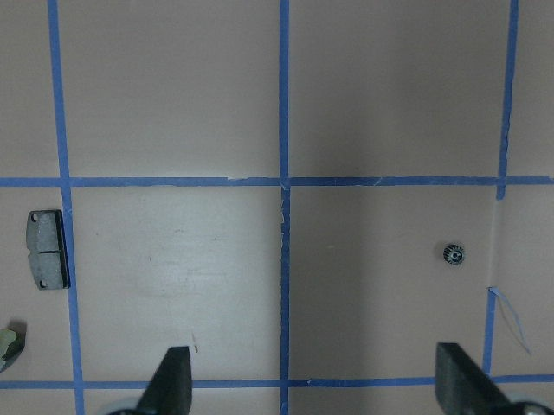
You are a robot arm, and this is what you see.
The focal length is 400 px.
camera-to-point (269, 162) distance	44.0 cm
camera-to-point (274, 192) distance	44.5 cm
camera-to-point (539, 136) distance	44.2 cm
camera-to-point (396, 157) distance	44.2 cm
